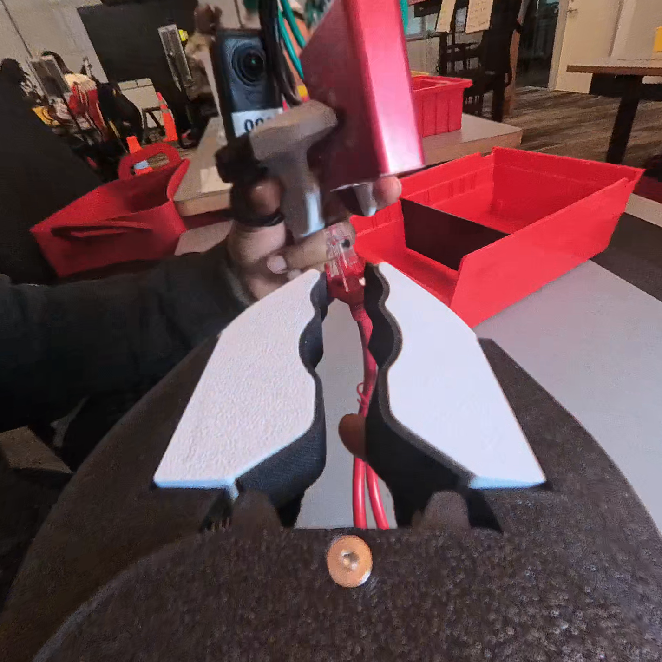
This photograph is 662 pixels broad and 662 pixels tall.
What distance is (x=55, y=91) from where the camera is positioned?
3.362 meters

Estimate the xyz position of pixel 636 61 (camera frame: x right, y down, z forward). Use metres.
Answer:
(1.409, -1.248, 1.536)

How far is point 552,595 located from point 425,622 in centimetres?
1.6

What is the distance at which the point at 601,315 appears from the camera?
37.2cm

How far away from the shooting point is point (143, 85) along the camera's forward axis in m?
4.674

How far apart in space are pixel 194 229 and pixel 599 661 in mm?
797

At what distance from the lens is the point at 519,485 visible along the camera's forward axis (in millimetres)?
64

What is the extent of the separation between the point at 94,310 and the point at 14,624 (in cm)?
33.7

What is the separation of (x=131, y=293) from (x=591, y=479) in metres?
0.368

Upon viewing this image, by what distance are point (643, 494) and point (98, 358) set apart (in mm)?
424

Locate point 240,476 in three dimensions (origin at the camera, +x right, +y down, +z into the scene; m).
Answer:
(-0.015, 0.024, 0.067)

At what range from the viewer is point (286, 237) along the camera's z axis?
250 mm

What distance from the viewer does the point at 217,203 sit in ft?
2.392

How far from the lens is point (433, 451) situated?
68 mm

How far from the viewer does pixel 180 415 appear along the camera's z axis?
7.8 cm

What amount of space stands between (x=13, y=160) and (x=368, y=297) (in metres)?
1.118

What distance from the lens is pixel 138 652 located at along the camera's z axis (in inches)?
1.84

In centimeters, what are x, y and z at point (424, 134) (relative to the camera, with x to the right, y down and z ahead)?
(22.1, -46.6, 82.5)
